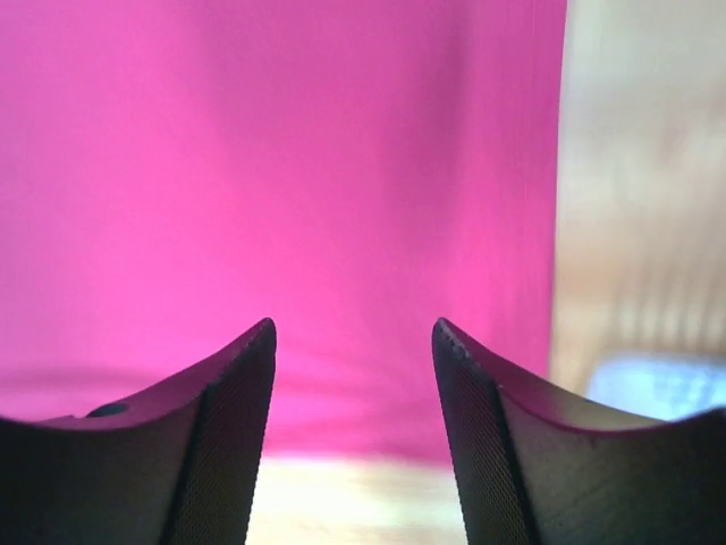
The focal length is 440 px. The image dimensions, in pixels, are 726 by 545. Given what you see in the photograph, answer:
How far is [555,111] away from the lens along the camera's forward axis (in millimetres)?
186

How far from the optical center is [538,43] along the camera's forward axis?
17.5 cm

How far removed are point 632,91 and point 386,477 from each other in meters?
0.28

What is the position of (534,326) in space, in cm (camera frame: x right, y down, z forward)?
(9.7, 3.1, 24.0)

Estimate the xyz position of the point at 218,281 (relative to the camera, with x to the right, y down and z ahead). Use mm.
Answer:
(-80, 6, 253)

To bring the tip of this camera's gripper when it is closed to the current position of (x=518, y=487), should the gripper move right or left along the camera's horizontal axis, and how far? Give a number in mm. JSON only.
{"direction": "right", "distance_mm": 28}

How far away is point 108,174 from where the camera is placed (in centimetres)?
22.8

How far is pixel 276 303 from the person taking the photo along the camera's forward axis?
25.5cm

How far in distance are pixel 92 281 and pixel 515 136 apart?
0.25 m

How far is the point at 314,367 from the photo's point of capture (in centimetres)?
27.6

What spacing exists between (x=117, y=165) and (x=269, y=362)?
154 millimetres

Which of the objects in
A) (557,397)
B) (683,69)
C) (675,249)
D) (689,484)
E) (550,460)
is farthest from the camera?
(675,249)

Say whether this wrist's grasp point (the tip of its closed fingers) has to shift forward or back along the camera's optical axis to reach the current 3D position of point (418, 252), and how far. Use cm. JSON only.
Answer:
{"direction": "forward", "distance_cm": 7.8}

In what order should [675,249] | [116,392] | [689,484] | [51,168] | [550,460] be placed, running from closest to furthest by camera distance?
[689,484] → [550,460] → [675,249] → [51,168] → [116,392]

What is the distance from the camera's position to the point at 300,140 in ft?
0.68

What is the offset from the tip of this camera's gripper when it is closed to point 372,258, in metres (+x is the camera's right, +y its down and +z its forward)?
(0.009, -0.027, 0.084)

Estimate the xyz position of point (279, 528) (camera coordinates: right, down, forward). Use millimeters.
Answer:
(-67, 220, 371)

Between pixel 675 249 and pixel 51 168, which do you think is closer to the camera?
pixel 675 249

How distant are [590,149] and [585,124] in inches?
0.45

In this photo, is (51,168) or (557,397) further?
(51,168)

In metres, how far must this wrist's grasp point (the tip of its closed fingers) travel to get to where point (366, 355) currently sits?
0.12

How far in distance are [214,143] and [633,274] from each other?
21.7 centimetres

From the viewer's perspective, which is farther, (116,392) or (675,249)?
(116,392)

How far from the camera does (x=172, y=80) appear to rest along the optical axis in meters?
0.20

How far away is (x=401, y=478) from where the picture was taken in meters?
0.32

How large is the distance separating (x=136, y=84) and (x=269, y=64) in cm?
6.6

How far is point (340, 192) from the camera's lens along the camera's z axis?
0.713ft
